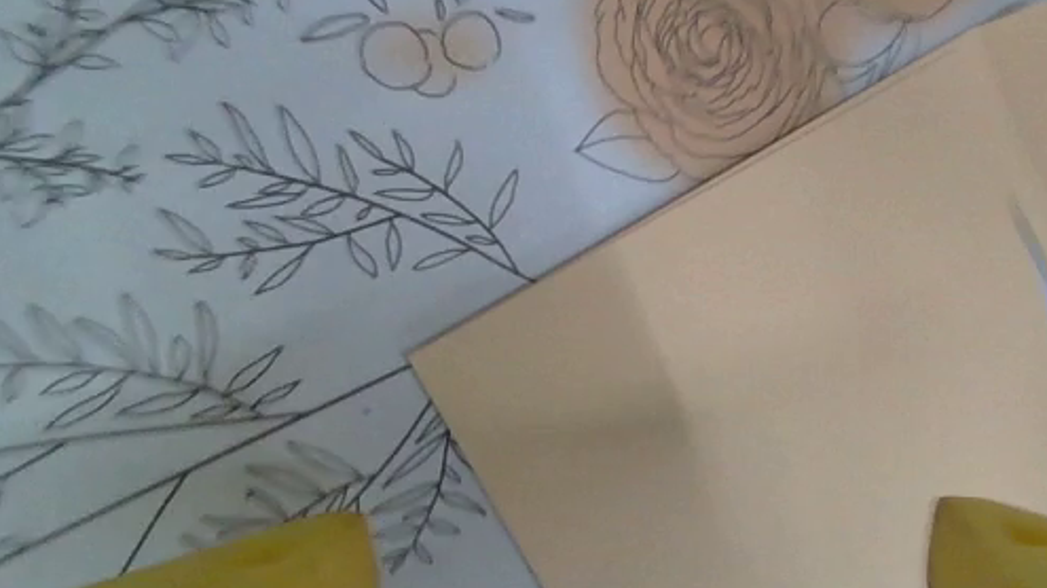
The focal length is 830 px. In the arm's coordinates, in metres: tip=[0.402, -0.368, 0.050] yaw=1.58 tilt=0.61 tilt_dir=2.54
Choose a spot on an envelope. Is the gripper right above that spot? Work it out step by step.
Envelope: pixel (718, 421)
Spot straight below the gripper: (573, 490)
Error right in the picture ~ 0.023 m
Error up in the picture ~ 0.009 m
Picture right, in the arm's axes = (cos(yaw), sin(yaw)) = (cos(1.58), sin(1.58)) = (-0.009, 1.000)
Picture up, in the arm's axes = (-sin(yaw), cos(yaw)) = (-1.000, -0.009)
Move = error right * picture right + error up * picture up = 0.023 * (-0.009, 1.000) + 0.009 * (-1.000, -0.009) = (-0.009, 0.023) m
Target = tip + move = (0.402, -0.368) + (-0.009, 0.023) = (0.393, -0.345) m
Length of the move = sqrt((-0.009)**2 + 0.023**2) = 0.025 m
Lined up (within 0.02 m)? 0.025 >= 0.02, so no
